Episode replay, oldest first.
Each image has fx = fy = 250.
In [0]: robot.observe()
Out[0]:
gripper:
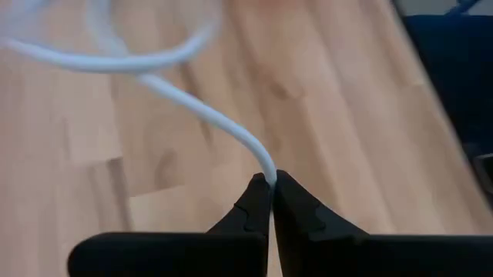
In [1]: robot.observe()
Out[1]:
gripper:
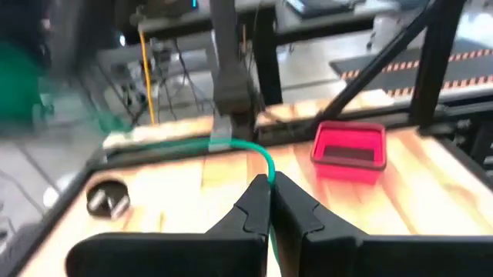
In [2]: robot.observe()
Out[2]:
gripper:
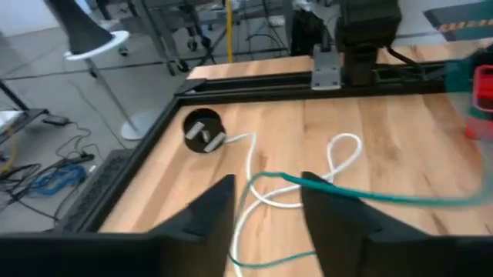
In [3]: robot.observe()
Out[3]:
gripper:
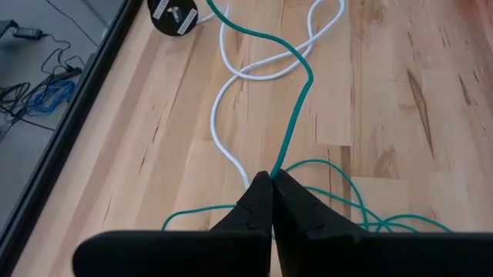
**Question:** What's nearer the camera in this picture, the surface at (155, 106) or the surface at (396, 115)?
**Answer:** surface at (396, 115)

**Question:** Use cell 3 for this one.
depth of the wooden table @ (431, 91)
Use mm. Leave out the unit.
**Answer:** 248

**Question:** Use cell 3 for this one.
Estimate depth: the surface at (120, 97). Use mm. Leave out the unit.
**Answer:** 361

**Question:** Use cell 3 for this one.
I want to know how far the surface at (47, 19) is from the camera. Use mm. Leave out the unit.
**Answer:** 2100

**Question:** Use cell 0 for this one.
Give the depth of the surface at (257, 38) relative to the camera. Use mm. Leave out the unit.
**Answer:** 261

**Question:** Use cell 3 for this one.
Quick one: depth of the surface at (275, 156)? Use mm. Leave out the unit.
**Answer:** 261

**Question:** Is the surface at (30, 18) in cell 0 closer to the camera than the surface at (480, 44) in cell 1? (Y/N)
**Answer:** Y

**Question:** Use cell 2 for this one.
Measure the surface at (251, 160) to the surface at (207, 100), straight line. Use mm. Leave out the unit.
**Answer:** 201

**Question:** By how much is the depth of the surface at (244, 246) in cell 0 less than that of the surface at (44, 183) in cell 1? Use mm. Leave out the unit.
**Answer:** 1844

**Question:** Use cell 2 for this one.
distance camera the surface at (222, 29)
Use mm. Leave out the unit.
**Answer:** 2935

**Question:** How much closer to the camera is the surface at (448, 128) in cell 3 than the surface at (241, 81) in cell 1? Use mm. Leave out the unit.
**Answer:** 218

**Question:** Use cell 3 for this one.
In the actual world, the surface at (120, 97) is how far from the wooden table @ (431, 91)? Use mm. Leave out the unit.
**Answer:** 387

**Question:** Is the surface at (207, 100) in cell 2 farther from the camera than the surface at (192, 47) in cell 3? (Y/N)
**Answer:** Y

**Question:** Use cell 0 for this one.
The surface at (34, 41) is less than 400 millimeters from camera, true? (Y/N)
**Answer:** Y

